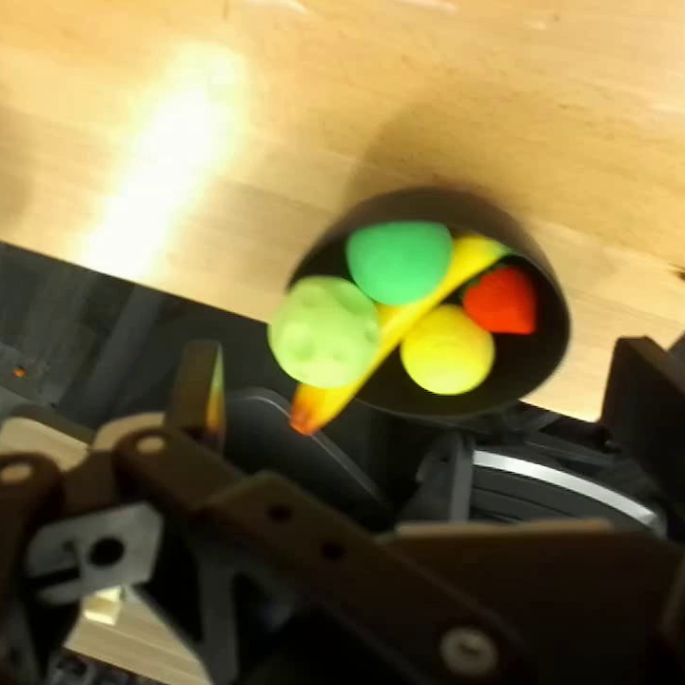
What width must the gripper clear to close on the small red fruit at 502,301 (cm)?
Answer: 4.5
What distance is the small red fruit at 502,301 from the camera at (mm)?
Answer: 428
